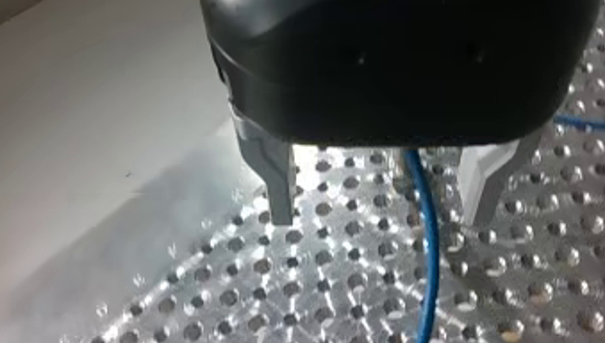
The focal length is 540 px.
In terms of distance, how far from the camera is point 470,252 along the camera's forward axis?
0.224 meters

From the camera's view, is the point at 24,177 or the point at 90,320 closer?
the point at 90,320

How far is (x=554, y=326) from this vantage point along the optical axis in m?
0.194

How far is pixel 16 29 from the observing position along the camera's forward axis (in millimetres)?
2130

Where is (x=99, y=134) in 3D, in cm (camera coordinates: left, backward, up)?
(55.9, -154.8, 10.0)

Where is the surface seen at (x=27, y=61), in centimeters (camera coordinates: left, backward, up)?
(93.1, -193.4, 37.1)

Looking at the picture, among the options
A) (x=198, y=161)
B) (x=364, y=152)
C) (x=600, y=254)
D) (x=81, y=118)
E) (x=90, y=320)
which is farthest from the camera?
(x=81, y=118)

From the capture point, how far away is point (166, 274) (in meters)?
0.256

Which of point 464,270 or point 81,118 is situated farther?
point 81,118

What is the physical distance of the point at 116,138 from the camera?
1516 millimetres

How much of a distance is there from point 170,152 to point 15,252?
16.67 inches

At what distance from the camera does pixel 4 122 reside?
67.12 inches

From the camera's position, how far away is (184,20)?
188.9 cm

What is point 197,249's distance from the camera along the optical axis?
26.1cm

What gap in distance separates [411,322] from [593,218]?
0.293 feet

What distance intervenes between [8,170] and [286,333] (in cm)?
153.7

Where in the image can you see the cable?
[430, 268]

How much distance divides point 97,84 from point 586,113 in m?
1.673
